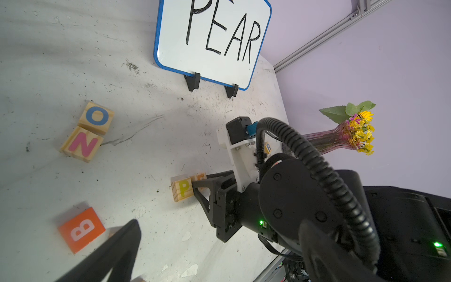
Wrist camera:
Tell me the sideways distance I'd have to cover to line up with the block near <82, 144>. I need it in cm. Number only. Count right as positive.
-16.2
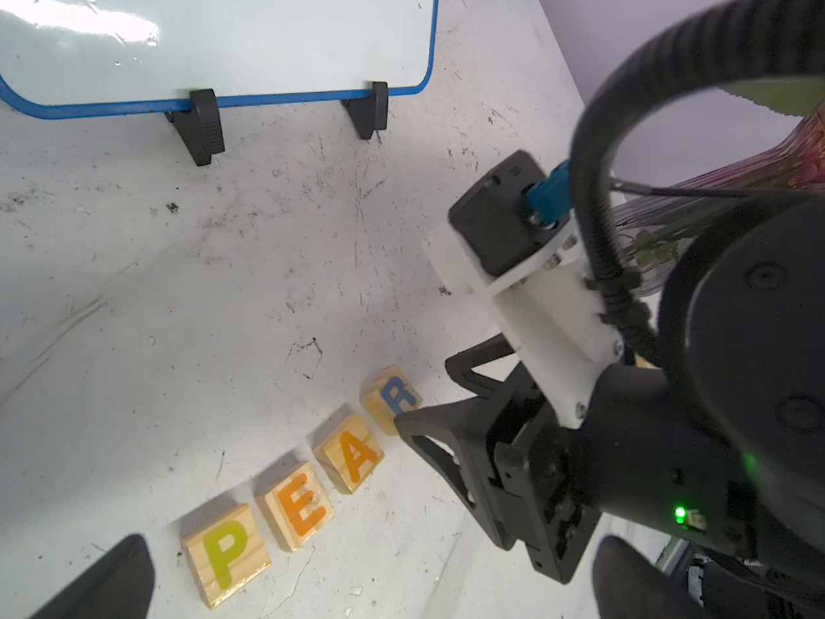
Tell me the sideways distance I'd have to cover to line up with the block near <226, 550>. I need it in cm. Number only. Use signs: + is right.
-6.9
